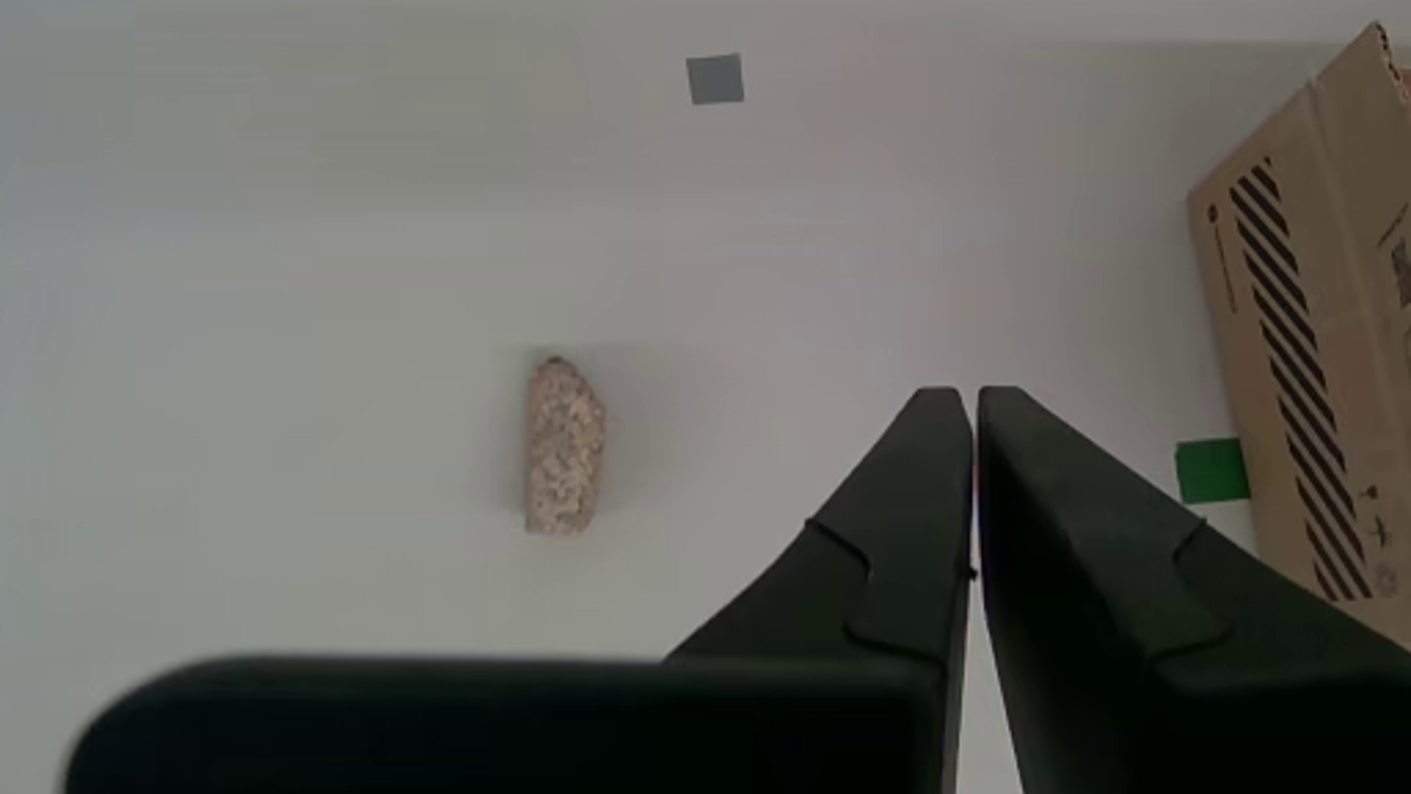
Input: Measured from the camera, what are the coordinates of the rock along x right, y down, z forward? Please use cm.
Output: (-10.7, 6.0, 39.4)
